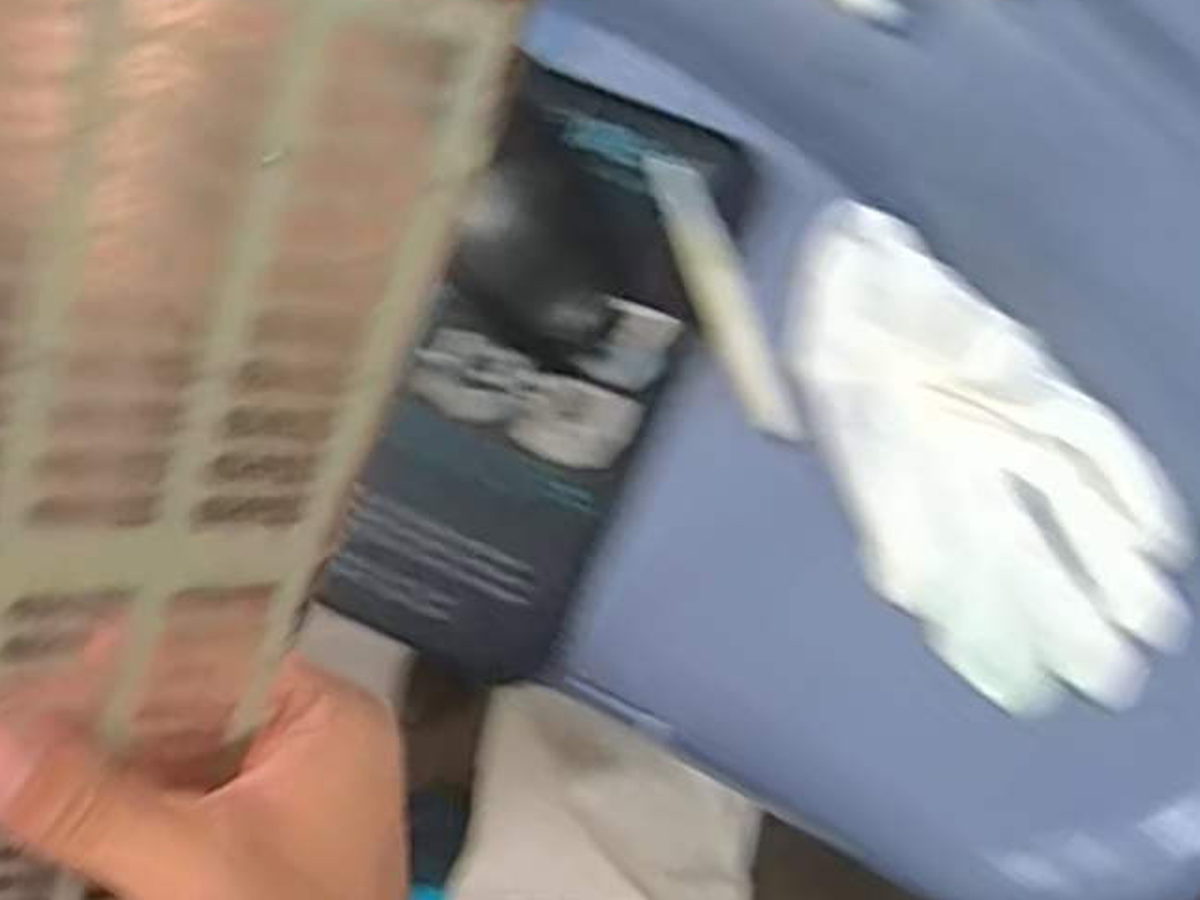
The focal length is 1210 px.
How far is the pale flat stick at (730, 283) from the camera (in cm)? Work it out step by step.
Edges: (667, 157), (782, 441)
Actual size ~ 10.1 cm
Size in the image = sqrt((782 - 667)**2 + (441 - 157)**2) = 306 px
Depth = focal length * actual size / size in the image = 1210 * 10.1 / 306 = 39.9 cm
